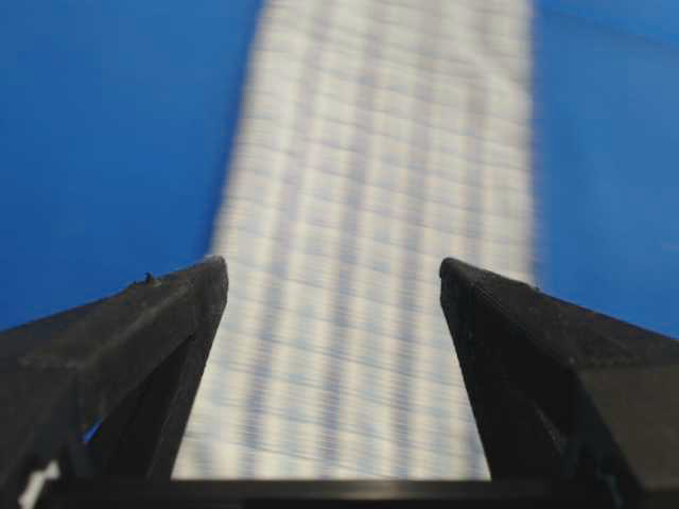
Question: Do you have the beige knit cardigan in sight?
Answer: no

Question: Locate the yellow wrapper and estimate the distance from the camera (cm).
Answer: I'd need a view that shows the yellow wrapper, and this one doesn't.

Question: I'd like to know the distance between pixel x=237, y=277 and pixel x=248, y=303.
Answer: Roughly 1.2 centimeters.

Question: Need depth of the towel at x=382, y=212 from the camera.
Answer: About 28.4 centimeters from the camera.

